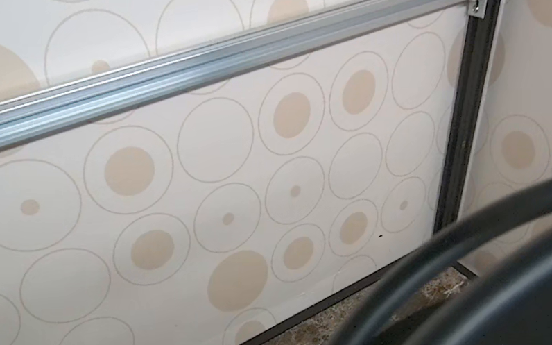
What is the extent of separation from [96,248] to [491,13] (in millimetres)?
627

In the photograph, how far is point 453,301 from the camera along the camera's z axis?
2.75 inches

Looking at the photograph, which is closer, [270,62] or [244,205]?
[270,62]

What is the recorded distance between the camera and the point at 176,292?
65.3 cm

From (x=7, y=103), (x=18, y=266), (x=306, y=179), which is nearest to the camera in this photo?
(x=7, y=103)

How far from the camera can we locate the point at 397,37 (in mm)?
683

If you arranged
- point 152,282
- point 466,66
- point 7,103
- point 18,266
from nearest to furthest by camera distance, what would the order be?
point 7,103
point 18,266
point 152,282
point 466,66

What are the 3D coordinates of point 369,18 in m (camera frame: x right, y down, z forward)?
(0.117, -0.171, 0.616)

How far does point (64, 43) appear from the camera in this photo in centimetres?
47.2

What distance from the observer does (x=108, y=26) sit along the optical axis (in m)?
0.49

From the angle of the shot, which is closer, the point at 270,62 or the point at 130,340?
the point at 270,62

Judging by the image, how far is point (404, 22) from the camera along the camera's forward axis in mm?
683

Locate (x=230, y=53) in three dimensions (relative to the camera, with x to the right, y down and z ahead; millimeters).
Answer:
(-49, -114, 532)

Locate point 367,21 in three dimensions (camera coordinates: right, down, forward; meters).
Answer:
(0.113, -0.167, 0.615)

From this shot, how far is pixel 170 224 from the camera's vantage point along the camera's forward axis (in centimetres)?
60.8

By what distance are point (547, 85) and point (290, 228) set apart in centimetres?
41.1

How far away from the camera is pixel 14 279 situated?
0.53m

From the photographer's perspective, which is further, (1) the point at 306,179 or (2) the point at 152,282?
(1) the point at 306,179

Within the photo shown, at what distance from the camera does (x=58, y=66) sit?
0.47m

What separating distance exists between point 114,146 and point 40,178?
0.08 metres

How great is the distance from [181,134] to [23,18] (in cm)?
18.7

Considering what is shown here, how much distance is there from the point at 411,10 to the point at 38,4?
1.427 feet

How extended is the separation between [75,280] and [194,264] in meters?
0.16
